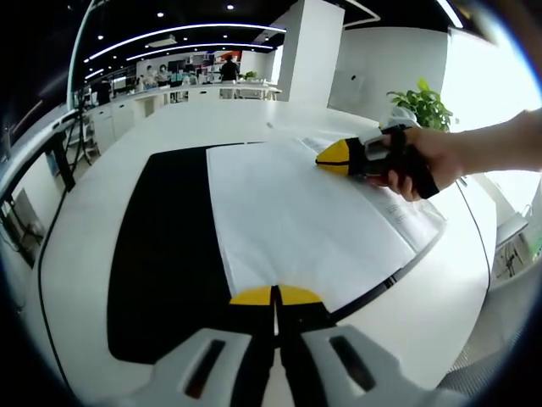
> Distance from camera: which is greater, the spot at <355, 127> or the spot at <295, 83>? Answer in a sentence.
Between the spot at <355, 127> and the spot at <295, 83>, the object deeper in the scene is the spot at <295, 83>.
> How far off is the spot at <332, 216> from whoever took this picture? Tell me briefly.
Measured from the camera, the spot at <332, 216> is 18.5cm away.
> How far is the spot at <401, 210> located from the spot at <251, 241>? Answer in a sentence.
The Euclidean distance from the spot at <401, 210> to the spot at <251, 241> measures 20.7cm.
